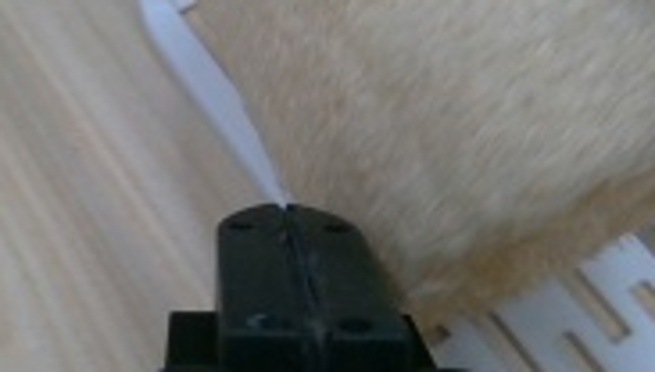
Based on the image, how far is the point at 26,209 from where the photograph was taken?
0.456 feet

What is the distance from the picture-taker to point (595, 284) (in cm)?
14.6

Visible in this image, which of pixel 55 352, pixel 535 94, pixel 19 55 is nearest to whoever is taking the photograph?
pixel 535 94

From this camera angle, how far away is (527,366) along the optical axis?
0.453ft

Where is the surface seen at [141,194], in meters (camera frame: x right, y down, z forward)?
(-0.035, 0.002, 0.144)

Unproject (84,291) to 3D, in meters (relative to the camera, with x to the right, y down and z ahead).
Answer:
(-0.043, 0.019, 0.133)

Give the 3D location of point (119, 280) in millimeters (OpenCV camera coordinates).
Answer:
(-37, 17, 135)

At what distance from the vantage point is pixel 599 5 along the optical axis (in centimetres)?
9.6

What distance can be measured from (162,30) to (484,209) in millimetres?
88

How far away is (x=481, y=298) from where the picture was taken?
0.10 m

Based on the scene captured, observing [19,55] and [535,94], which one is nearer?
[535,94]

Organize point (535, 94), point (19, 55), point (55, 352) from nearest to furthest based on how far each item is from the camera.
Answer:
point (535, 94) → point (55, 352) → point (19, 55)

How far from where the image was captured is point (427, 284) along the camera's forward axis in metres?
0.09

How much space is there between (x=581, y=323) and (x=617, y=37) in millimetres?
64

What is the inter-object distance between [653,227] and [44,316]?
0.11 metres

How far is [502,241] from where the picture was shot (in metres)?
0.10

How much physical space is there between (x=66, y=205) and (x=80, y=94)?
0.082ft

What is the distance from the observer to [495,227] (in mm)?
99

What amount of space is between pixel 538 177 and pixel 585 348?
0.06 m

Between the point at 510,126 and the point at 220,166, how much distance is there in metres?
0.07

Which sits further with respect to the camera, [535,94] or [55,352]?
[55,352]

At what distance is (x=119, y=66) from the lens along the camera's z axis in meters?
0.16
